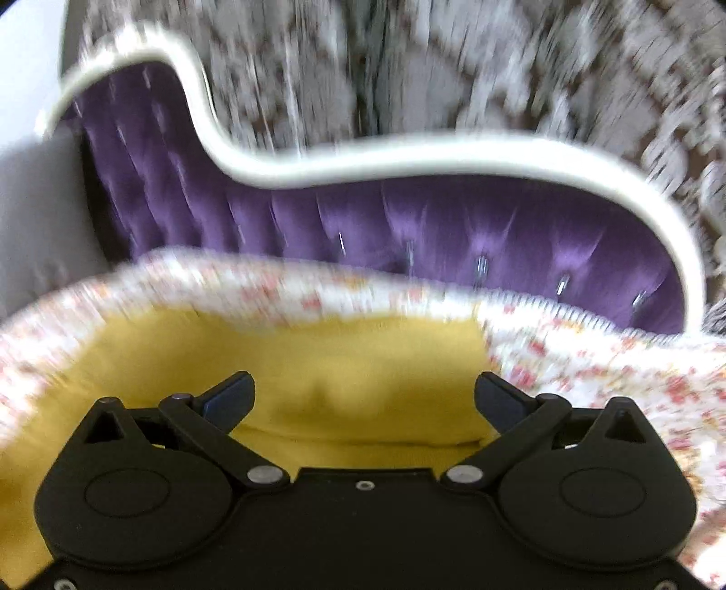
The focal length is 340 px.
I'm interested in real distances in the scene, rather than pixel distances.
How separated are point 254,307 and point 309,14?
0.41 m

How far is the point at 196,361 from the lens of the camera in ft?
0.90

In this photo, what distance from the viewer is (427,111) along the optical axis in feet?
1.20

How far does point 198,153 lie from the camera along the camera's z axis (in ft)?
1.74

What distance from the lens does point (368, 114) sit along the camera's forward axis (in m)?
0.43

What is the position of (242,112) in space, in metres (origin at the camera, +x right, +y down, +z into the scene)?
(-0.212, -0.315, 0.485)

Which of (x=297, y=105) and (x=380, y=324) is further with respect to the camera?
(x=297, y=105)

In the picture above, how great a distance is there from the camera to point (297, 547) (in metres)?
0.04

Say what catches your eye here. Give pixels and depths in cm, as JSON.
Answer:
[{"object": "yellow garment", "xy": [345, 358], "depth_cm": 28.0}]

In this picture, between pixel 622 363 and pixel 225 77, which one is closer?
pixel 622 363

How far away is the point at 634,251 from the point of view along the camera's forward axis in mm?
276

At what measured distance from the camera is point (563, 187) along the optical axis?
30.3 centimetres

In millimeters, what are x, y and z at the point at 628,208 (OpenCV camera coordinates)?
(282, -96, 276)

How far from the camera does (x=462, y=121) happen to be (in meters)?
0.35

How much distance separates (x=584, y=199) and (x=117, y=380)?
49.7 cm

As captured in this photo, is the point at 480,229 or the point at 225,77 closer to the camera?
the point at 480,229

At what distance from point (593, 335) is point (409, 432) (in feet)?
0.73

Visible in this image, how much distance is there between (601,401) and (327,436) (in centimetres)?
22.1
